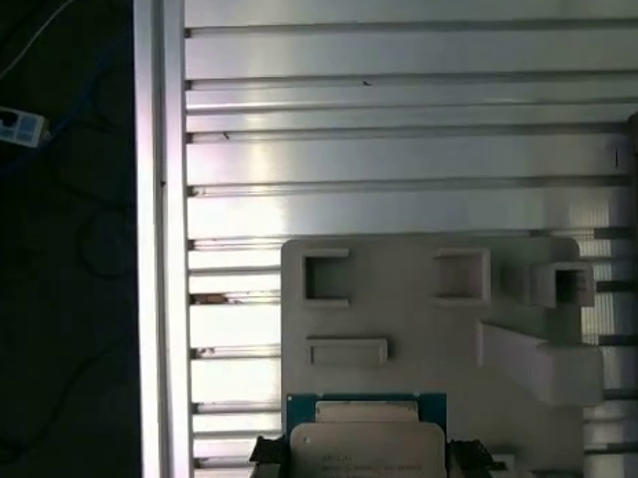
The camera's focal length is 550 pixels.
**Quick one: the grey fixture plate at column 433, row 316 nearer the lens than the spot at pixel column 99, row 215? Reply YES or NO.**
YES

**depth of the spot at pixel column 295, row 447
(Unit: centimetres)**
The spot at pixel column 295, row 447 sits about 14.1 cm away.

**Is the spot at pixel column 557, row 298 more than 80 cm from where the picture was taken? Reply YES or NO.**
NO

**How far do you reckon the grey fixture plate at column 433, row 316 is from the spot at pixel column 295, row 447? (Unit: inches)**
I get 10.4 in.

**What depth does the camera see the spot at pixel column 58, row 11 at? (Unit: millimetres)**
Around 1268 mm.

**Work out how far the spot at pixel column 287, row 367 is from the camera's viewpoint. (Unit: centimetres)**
38.9 cm.

